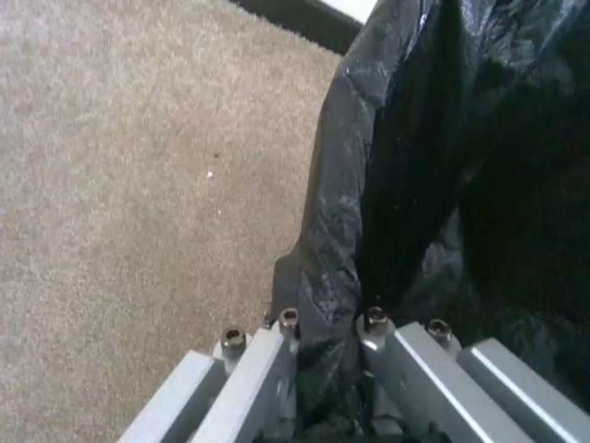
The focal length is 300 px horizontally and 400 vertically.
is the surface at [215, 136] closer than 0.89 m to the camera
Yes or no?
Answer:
yes
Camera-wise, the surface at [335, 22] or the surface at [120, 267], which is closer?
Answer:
the surface at [120, 267]
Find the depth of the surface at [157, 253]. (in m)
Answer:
0.341 m
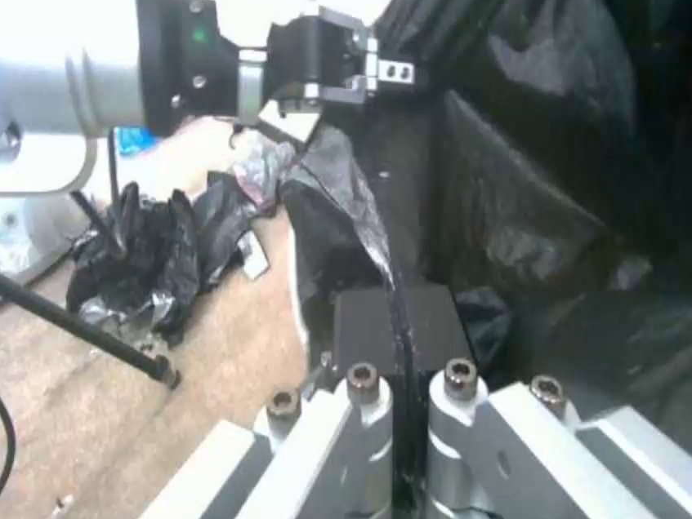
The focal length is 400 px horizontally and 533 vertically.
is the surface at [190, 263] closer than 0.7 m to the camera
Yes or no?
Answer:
no
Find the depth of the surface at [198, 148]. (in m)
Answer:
1.609 m
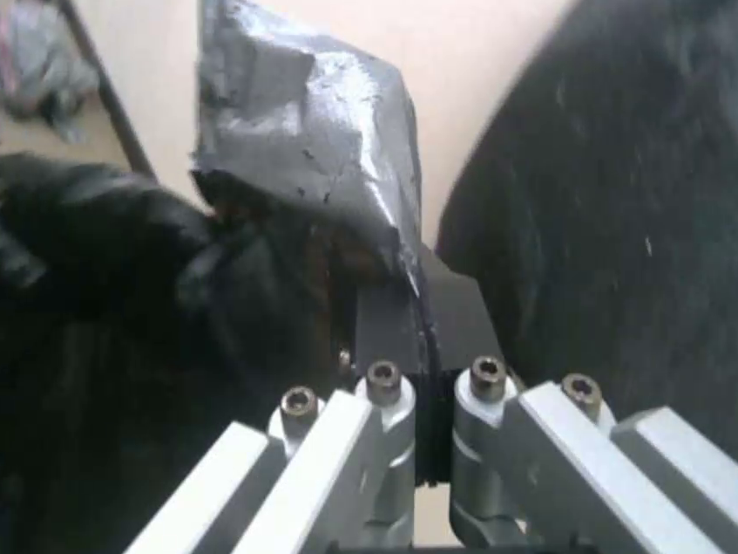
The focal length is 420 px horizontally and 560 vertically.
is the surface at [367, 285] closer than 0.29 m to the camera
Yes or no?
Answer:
yes
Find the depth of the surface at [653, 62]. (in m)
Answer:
0.357 m
